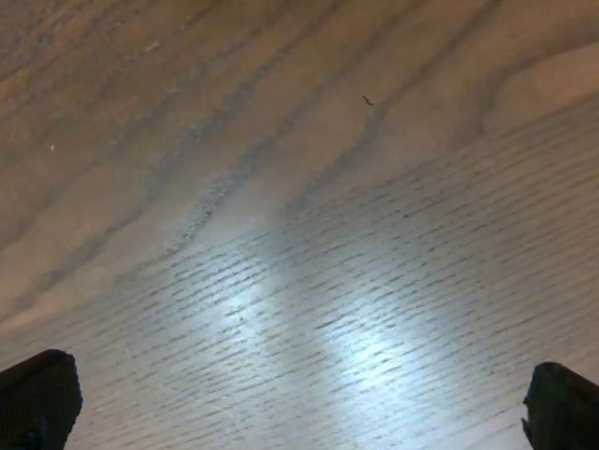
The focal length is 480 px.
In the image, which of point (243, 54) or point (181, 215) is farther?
point (181, 215)

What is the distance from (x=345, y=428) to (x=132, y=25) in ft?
0.64

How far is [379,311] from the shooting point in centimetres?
20.4

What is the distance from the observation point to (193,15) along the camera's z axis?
159 mm

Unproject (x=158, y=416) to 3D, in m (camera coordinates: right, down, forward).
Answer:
(-0.068, 0.092, 0.232)

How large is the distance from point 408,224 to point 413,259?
0.02 m

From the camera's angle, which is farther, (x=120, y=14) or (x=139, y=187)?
(x=139, y=187)

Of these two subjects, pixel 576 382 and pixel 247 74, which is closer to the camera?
pixel 576 382

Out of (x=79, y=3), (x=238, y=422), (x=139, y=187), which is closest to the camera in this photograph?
(x=79, y=3)

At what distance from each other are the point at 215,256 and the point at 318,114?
7.1cm

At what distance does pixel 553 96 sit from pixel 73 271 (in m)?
0.20

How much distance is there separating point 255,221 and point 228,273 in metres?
0.03

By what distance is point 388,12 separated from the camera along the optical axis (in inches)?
6.16

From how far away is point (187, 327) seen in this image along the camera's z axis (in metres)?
0.21

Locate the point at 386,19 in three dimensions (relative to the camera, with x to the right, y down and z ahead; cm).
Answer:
(2.9, -6.8, 15.8)

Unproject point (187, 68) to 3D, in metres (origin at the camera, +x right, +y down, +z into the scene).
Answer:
(-0.039, -0.054, 0.166)

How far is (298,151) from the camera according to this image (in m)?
0.18

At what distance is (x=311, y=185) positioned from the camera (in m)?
0.18

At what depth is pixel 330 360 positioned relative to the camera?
215 millimetres

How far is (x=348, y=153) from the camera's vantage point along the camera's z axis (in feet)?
0.58

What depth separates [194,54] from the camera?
16.4 cm

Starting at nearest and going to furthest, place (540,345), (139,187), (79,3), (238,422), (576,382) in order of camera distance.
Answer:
(576,382) → (79,3) → (139,187) → (540,345) → (238,422)
